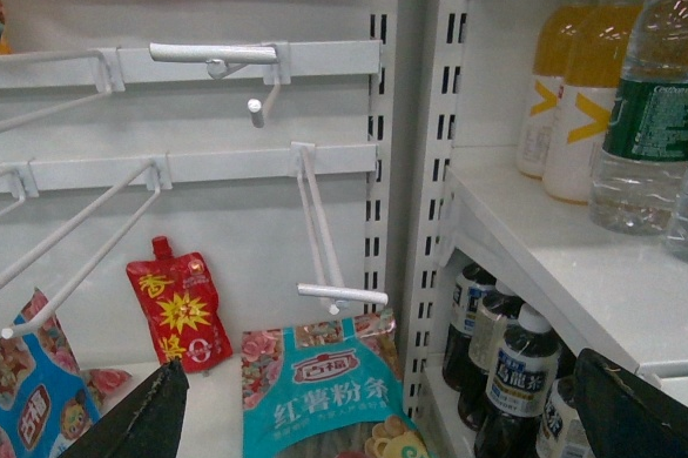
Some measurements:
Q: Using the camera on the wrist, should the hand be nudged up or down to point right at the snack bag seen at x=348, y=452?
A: Down.
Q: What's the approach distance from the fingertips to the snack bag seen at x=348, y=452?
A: 214 mm.
